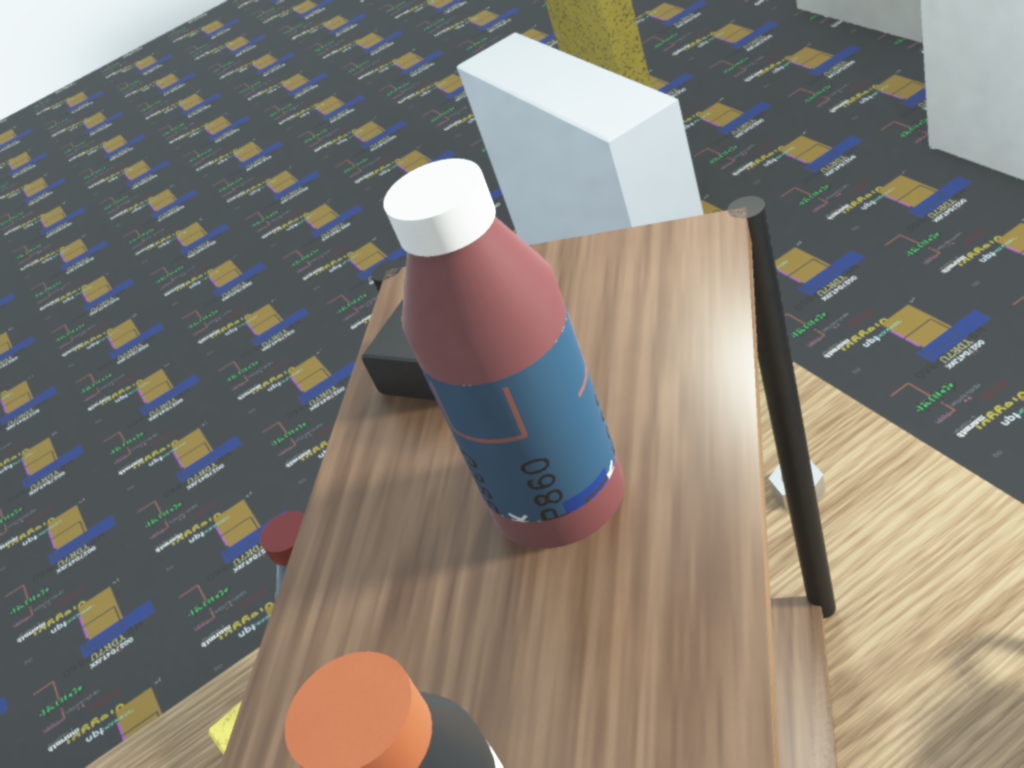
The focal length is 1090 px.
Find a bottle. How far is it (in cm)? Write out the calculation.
Location: (502, 360)
Opposite edges: (427, 381), (572, 326)
Span in the image = √((572 − 427)² + (381 − 326)²) = 155 px
Physical span ≈ 4.8 cm
Distance = focal length × physical span ÷ span in the image = 1090 × 4.8 ÷ 155 = 33.8 cm
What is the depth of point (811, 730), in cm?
62.6
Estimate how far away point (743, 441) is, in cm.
39.4
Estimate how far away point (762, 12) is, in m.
3.106
